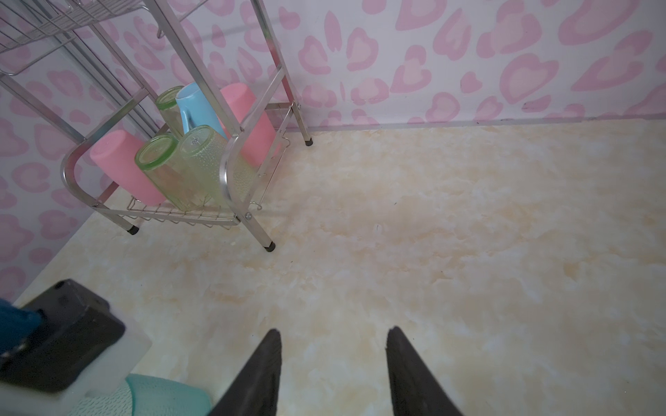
Which side of the photo is the pink cup at <116, 148> on, right or left?
Answer:
Left
Would a small pan to the right move the pink cup at <116, 148> closer to the edge of the picture?
Answer:
Yes
